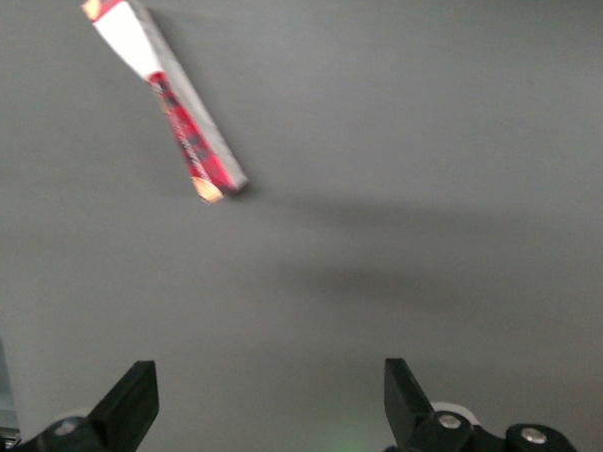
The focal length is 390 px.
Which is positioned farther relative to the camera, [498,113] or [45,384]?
[45,384]

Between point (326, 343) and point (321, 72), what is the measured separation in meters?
0.373

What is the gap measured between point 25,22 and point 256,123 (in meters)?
0.306

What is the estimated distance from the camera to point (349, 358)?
0.580 metres

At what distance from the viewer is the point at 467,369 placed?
1.870 ft

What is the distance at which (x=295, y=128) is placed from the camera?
19.26 inches

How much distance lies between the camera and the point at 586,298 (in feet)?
1.718

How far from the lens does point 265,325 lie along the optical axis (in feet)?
1.890

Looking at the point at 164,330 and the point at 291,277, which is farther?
the point at 164,330

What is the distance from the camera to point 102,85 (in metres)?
0.492

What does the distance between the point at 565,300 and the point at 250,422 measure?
505 mm

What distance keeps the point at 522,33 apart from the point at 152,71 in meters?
0.405

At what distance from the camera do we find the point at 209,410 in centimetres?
63.2

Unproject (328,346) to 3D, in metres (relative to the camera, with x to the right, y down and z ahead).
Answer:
(0.039, 0.179, 0.577)

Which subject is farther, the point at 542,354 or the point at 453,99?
the point at 542,354

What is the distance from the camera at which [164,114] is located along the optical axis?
1.630 ft

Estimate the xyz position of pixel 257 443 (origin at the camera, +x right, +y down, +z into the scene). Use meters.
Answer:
(-0.074, 0.368, 0.645)
